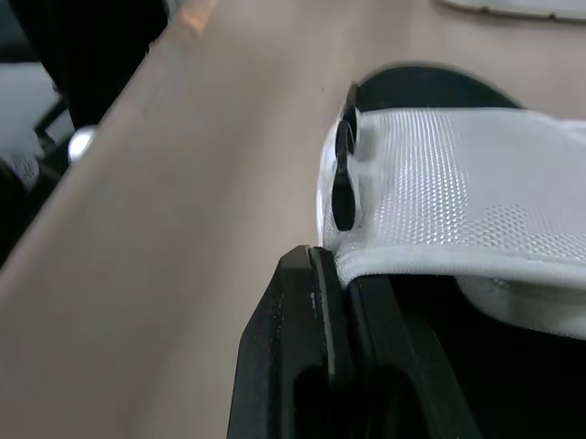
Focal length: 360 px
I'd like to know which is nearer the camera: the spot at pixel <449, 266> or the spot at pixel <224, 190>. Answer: The spot at pixel <449, 266>
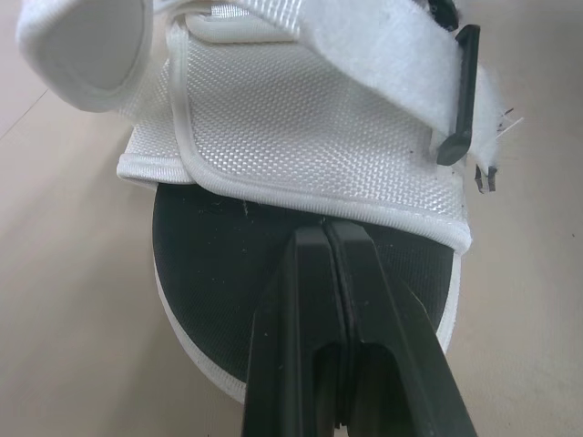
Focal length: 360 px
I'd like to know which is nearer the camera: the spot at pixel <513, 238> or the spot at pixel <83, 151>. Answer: The spot at pixel <513, 238>
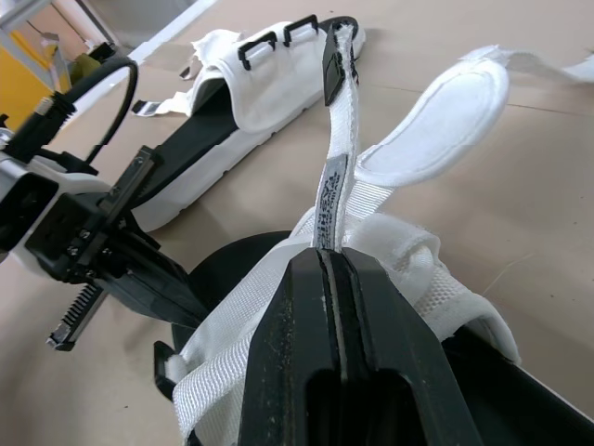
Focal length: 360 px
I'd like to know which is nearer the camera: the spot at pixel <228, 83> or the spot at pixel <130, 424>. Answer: The spot at pixel <130, 424>
